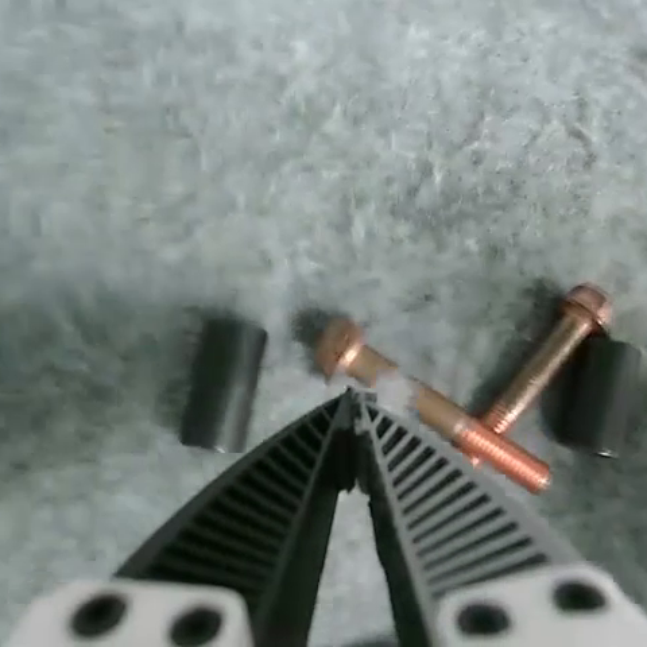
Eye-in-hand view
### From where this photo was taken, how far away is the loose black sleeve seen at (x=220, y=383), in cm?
About 15.6cm

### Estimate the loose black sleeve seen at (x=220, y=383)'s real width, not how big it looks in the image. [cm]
About 1.7cm

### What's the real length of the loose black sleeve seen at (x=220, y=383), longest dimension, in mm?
About 35mm

